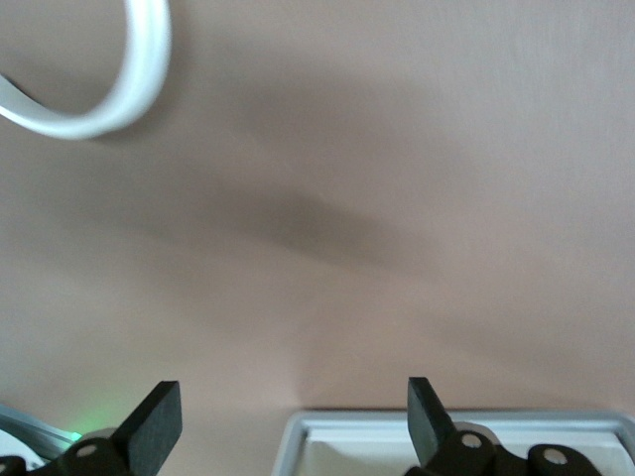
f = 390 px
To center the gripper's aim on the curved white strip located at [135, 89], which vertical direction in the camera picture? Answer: Up from the camera's view.
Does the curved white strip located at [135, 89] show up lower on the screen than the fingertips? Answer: No.
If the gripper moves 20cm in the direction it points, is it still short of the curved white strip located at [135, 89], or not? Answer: No
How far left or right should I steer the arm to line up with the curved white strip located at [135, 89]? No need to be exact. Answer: About 11cm left.
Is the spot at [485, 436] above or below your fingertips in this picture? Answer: The spot at [485, 436] appears below the fingertips in the picture.
